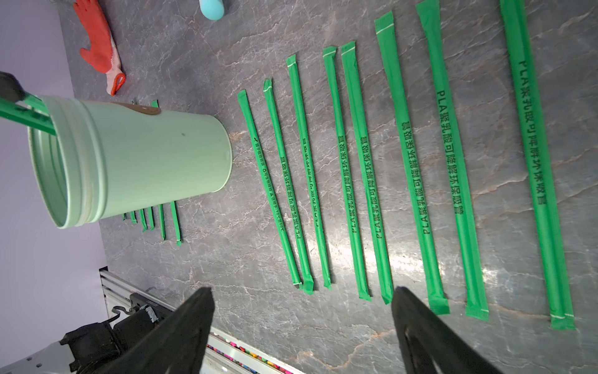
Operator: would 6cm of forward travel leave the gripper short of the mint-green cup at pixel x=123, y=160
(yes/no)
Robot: Yes.
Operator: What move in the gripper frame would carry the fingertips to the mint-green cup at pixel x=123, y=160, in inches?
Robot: Left 6.1in; up 0.9in; forward 4.2in.
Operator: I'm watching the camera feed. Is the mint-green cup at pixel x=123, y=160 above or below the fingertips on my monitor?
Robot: Above.
